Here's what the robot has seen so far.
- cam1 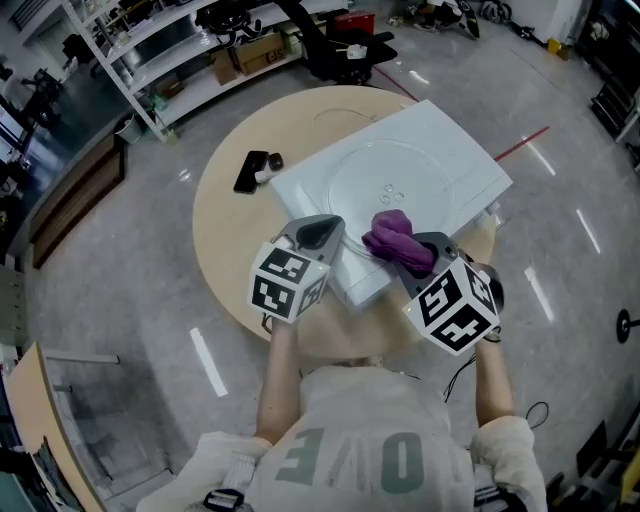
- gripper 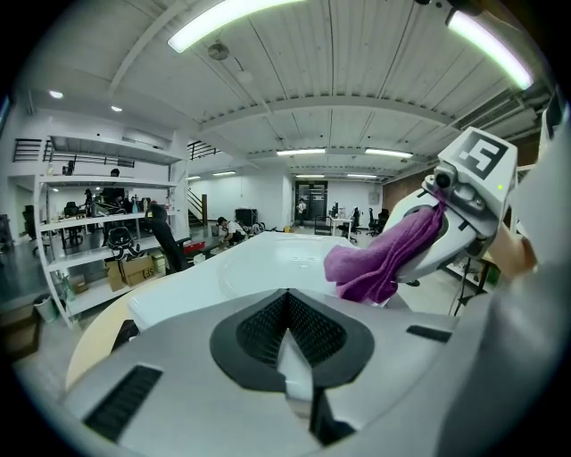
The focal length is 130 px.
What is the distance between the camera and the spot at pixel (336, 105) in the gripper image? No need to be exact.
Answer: Approximately 1.6 m
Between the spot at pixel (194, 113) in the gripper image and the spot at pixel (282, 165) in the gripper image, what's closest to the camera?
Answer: The spot at pixel (194, 113) in the gripper image
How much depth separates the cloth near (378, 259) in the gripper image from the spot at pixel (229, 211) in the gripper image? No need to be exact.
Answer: Approximately 5.2 m
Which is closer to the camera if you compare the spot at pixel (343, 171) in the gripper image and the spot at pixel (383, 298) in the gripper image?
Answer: The spot at pixel (383, 298) in the gripper image
